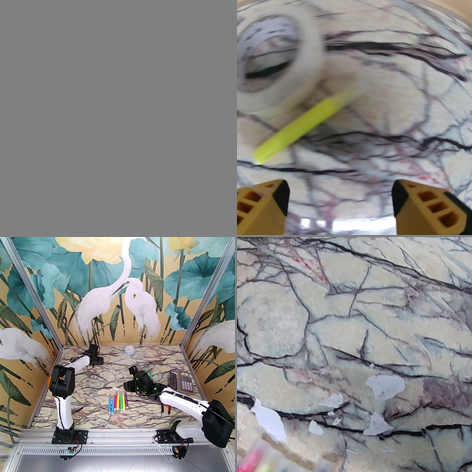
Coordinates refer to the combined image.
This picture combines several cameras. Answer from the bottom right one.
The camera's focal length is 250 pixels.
How far into the scene is the spot at pixel (441, 434), counting from the camera? I need it in inches. Number only.
8.1

Which is closer to the camera if you compare the spot at pixel (290, 250) and the spot at pixel (394, 371)?
spot at pixel (394, 371)

Of the two, the spot at pixel (389, 301) and the spot at pixel (455, 369), which is closest to the camera?
spot at pixel (455, 369)

Estimate the distance from the camera to the spot at pixel (409, 389). I need it in inches. Number only.
8.9

What is the depth value of the spot at pixel (437, 434)? I need it in inches. Number only.
8.2

How far apart, point to point, are the spot at pixel (290, 250) and the spot at pixel (437, 434)? I need it in inches. Number only.
11.4

